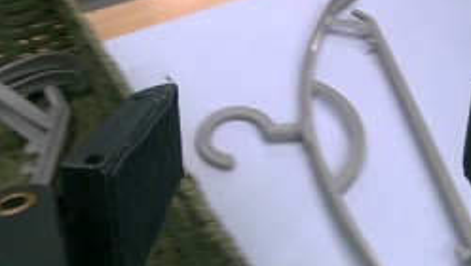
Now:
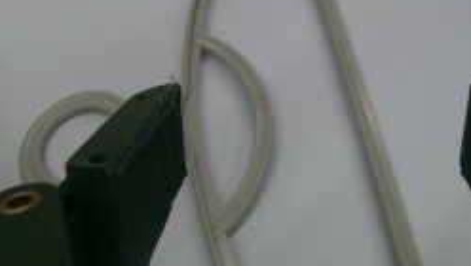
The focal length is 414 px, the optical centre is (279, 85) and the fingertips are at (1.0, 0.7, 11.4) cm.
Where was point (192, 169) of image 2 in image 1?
[311, 156]
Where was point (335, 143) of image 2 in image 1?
[405, 151]
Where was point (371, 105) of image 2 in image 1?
[427, 129]
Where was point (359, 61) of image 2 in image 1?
[418, 106]
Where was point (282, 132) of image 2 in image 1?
[369, 141]
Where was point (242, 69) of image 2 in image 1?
[341, 102]
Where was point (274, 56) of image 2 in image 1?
[360, 98]
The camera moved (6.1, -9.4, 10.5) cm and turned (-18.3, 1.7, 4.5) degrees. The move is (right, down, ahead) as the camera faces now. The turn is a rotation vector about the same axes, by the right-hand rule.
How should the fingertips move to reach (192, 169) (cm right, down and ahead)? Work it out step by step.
Same point in image 1: (311, 156)
Lens distortion: small
With the camera's turn undone = (311, 156) rotated by (18.3, -1.7, -4.5) degrees = (299, 20)
Shift in y = 20 - 169 = -149 px
Pixels from centre = 20 - 85 = -65 px
Depth = (focal length * move down - pixels from centre * move ahead) / shift = (414 * (-9.4) - (-65) * 10.5) / (-149) = (-3891.6 - (-682.5)) / (-149) = -3209.1 / (-149) = 21.5 cm
Right of the camera = (x - centre x) * depth / focal length = (192 - 279) * 21.5 / 414 = -4.5 cm
Down from the camera = (y - centre y) * depth / focal length = (169 - 85) * 21.5 / 414 = 4.4 cm
Offset = (right, down, depth) - fingertips = (-4.5, 4.4, 21.5) - (1.0, 0.7, 11.4) = (-5.5, 3.7, 10.1) cm
Between the fingers? no
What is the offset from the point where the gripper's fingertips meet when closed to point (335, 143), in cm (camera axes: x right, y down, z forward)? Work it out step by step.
Same point in image 1: (405, 151)
Lens distortion: small
With the camera's turn undone = (405, 151) rotated by (18.3, -1.7, -4.5) degrees = (392, 8)
Shift in y = 8 - 143 = -135 px
Pixels from centre = 8 - 85 = -77 px
Depth = (focal length * move down - pixels from centre * move ahead) / shift = (414 * (-9.4) - (-77) * 10.5) / (-135) = (-3891.6 - (-808.5)) / (-135) = -3083.1 / (-135) = 22.8 cm
Right of the camera = (x - centre x) * depth / focal length = (335 - 279) * 22.8 / 414 = 3.1 cm
Down from the camera = (y - centre y) * depth / focal length = (143 - 85) * 22.8 / 414 = 3.2 cm
Offset = (right, down, depth) - fingertips = (3.1, 3.2, 22.8) - (1.0, 0.7, 11.4) = (2.1, 2.5, 11.4) cm
Between the fingers? no
